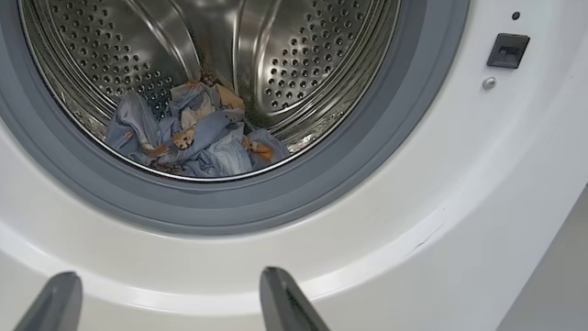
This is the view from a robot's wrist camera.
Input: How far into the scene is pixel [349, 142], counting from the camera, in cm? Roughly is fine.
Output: That's 34cm.
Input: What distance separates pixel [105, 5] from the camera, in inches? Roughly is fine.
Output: Looks like 20in.
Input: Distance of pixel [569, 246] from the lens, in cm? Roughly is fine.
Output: Looks like 98cm.
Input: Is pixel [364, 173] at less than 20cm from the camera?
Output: no
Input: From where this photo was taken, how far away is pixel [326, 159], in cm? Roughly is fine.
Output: Somewhere near 35cm.
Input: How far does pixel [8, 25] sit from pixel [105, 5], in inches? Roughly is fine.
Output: approx 11in
